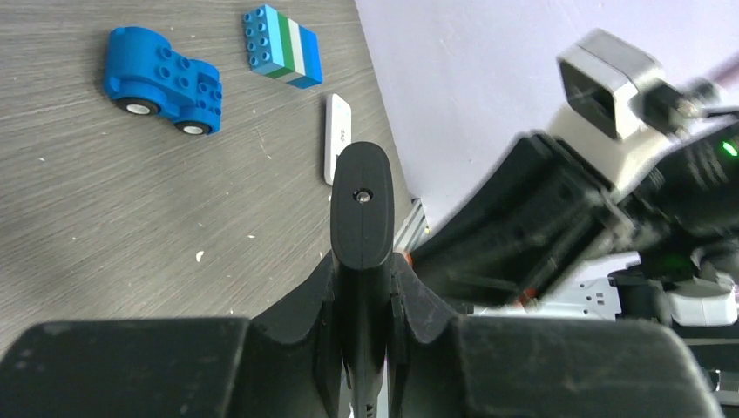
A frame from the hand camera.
From where the picture was taken, the surface at (471, 72) is about 27 in away.
Weighing the surface at (547, 81) against the surface at (100, 256) for camera distance, the nearer is the surface at (100, 256).
Of the two, the surface at (543, 190) and the surface at (397, 220), the one nearest the camera is the surface at (543, 190).
